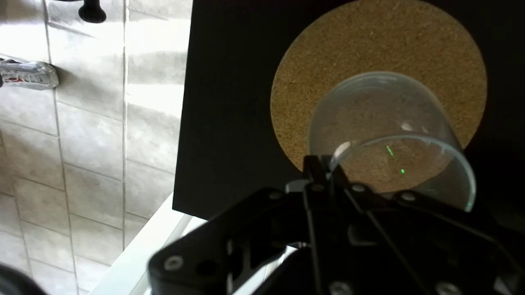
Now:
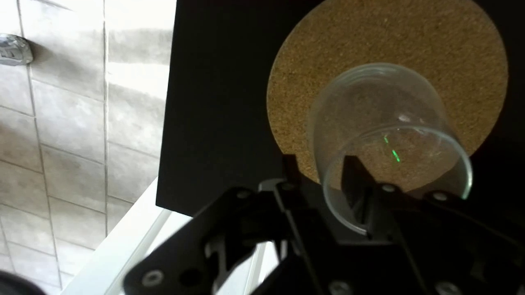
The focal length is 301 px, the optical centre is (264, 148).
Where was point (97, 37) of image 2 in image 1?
[118, 61]
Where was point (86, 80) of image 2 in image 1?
[107, 102]
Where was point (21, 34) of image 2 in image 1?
[49, 61]
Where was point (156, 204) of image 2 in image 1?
[173, 209]
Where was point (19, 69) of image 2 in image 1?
[46, 93]
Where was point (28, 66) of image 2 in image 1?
[54, 90]
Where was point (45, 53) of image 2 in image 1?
[70, 77]
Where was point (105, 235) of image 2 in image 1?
[122, 250]
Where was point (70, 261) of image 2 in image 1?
[88, 278]
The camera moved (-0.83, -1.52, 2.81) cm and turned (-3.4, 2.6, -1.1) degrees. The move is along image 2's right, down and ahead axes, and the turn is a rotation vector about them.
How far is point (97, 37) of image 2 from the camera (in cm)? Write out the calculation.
Same point in image 1: (118, 61)
Lens distortion: small
Corrected for the turn = (118, 61) rotated by (3.4, -2.6, 1.1) degrees = (100, 36)
Parallax in x = 100 − 97 = 3 px, too small to triangulate
Depth by eye ≈ 102.5 cm
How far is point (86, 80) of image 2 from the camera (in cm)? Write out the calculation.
Same point in image 1: (107, 102)
Lens distortion: small
Corrected for the turn = (107, 102) rotated by (3.4, -2.6, 1.1) degrees = (88, 79)
Parallax in x = 88 − 86 = 2 px, too small to triangulate
Depth by eye ≈ 111.9 cm
